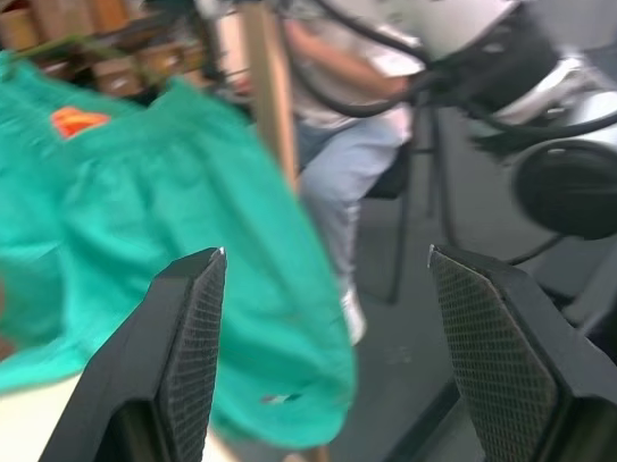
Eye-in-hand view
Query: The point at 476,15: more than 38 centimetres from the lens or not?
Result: no
